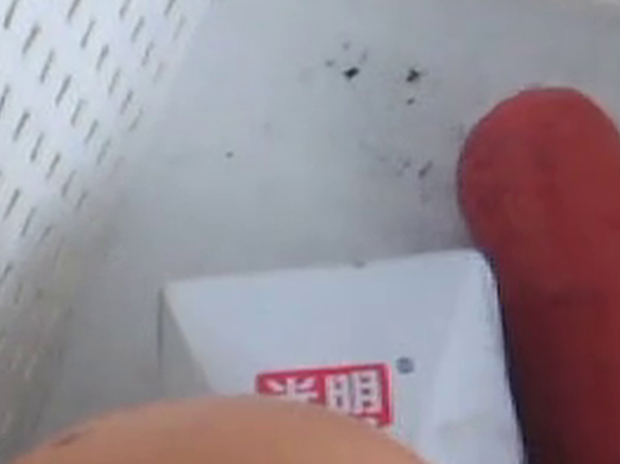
Operator: How do the spot at column 156, row 434 and the spot at column 597, row 239 compare, which is closer to the camera?
Robot: The spot at column 156, row 434.
Operator: What depth does the camera see the spot at column 458, row 439 at in cm?
Robot: 14.5cm.
Operator: Can you tell if the spot at column 140, row 340 is more than 13cm away from the camera? Answer yes or no.
Robot: Yes.
Operator: What distance is the spot at column 350, row 154 from the camera at in cm?
Robot: 20.6cm.
Operator: Tell me the distance between the spot at column 140, row 340 and the spot at column 156, row 434. Give it in cm.
Robot: 9.5cm.
Operator: Estimate depth: the spot at column 142, row 375. Give it in cm.
Robot: 19.8cm.
Operator: How much distance separates the camera from the spot at column 74, row 243 in cm?
Robot: 19.5cm.
Operator: Estimate how far the spot at column 74, row 243 lies from the spot at column 142, row 375 in the physical scene. Give it in cm.
Robot: 2.6cm.
